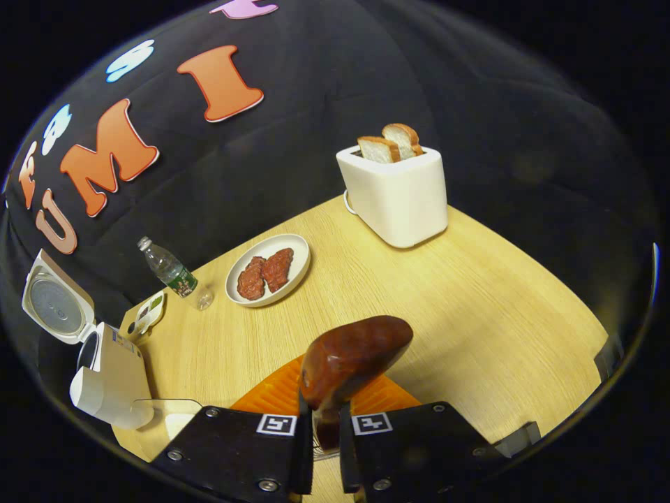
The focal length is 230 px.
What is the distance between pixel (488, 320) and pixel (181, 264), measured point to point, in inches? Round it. Around 21 in, point to point.
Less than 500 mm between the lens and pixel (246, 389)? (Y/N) Y
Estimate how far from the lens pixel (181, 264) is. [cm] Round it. The depth is 38 cm.
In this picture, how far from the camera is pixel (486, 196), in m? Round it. It's roughly 0.53 m from the lens.
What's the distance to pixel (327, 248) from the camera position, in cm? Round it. 43 cm from the camera.
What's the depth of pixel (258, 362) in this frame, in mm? Depth: 274 mm.
